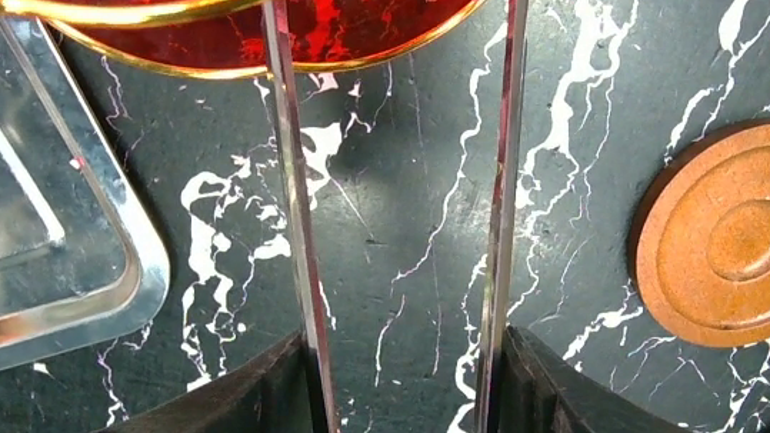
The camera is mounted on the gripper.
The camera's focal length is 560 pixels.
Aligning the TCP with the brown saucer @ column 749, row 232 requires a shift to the right.
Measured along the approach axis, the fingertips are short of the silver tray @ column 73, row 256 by 80 millimetres.
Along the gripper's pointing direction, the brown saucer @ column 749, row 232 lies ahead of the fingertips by 93 millimetres.
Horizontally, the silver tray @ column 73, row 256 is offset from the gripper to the left.
